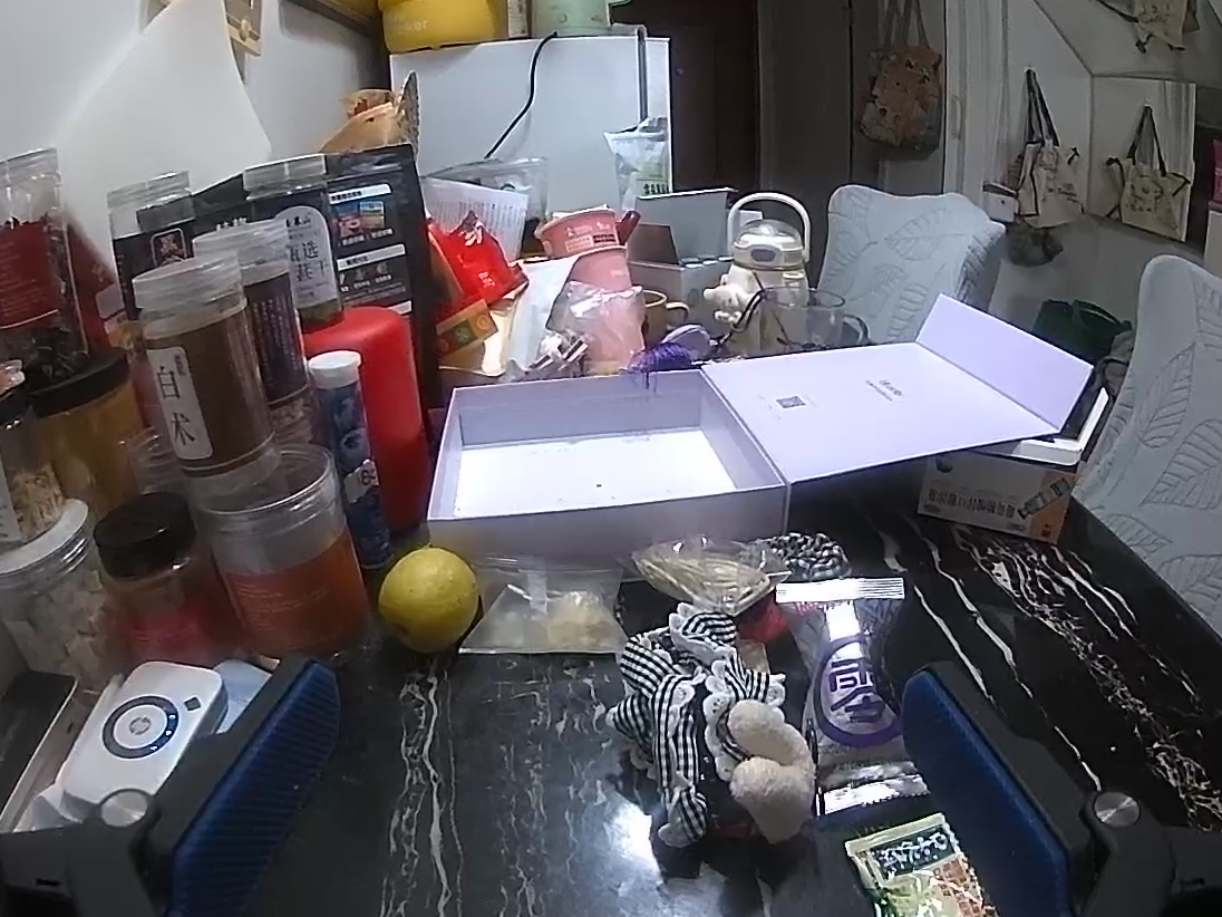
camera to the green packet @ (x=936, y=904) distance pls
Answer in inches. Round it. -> About 8 in
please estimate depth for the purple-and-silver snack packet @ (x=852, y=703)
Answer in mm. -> About 276 mm
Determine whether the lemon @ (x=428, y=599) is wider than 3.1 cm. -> Yes
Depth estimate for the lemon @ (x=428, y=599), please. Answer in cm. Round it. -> About 35 cm
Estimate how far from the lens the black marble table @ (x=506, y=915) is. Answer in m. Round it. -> About 0.23 m
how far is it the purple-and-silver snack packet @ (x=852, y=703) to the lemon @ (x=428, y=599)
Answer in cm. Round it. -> About 22 cm
